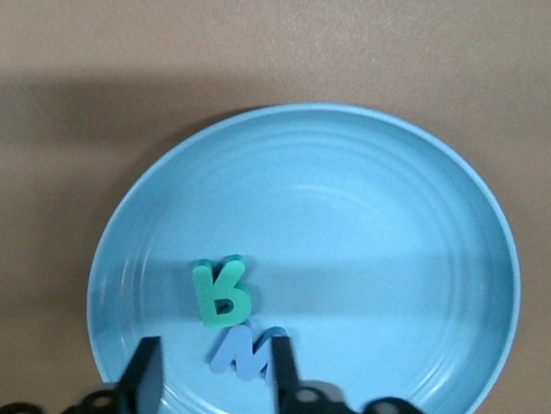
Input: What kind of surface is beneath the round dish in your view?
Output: It is on a plain brownish-tan surface.
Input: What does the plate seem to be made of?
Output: Plastic
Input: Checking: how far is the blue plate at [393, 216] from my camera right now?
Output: 8.5 inches
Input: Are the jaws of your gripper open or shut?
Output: Open
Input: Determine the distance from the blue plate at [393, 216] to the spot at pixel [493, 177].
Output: 2.1 inches
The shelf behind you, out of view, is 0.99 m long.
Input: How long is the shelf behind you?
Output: 0.99 m
